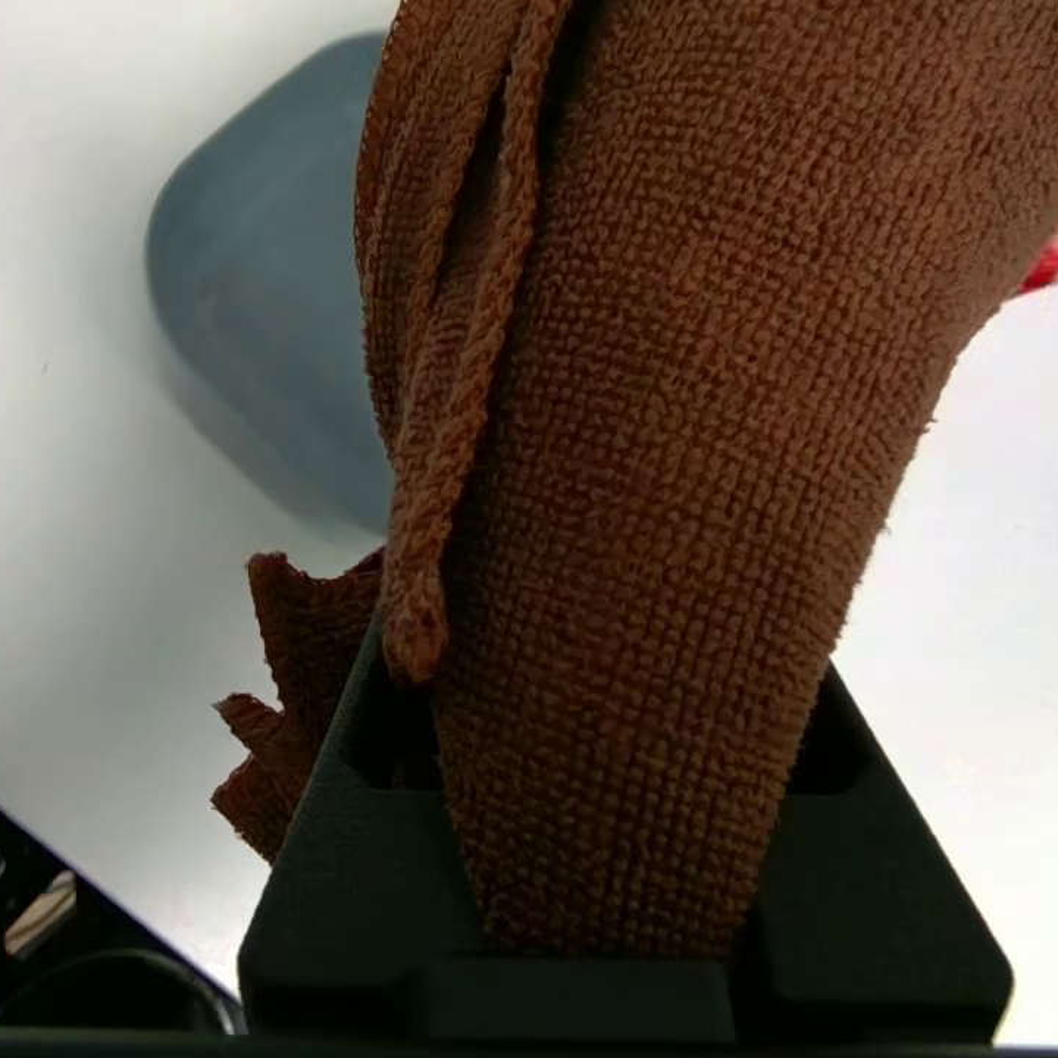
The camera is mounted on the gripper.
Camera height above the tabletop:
27.9 centimetres.
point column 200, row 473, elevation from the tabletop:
0.0 centimetres.
